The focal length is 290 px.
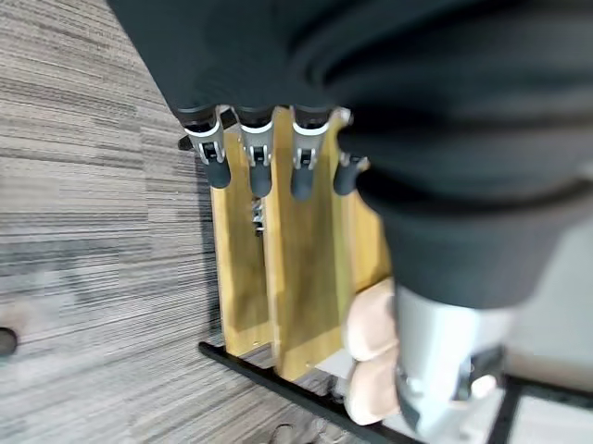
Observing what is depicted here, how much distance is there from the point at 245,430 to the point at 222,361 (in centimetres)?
34.4

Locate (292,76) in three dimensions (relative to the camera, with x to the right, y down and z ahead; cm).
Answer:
(-0.2, -3.7, 6.6)

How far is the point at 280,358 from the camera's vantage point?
0.571 m

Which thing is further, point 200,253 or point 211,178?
point 200,253

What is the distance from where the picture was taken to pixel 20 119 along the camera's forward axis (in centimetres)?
49.7

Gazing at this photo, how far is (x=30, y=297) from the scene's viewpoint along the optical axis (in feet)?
1.676

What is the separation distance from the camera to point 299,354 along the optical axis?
59.9 cm

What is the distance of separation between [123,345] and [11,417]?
0.201 metres

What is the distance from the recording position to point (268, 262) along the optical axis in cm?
56.4

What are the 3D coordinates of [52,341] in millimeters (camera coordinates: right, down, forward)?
(-468, 190, 534)

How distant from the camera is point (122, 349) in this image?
2.043 feet

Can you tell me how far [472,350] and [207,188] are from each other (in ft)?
2.481

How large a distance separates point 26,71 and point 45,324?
458mm

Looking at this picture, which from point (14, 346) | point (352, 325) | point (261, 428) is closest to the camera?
point (352, 325)

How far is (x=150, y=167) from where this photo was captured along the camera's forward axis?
655 millimetres

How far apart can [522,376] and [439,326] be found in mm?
563

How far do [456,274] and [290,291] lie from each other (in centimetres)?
53.3

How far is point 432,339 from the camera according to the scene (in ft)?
0.264

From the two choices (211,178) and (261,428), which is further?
(261,428)

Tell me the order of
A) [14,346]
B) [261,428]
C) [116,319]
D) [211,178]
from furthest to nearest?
[261,428], [116,319], [14,346], [211,178]

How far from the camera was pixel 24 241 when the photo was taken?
1.655 ft

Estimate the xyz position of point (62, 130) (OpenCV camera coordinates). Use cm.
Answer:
(-45.4, -20.8, 54.1)

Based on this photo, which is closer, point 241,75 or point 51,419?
point 241,75
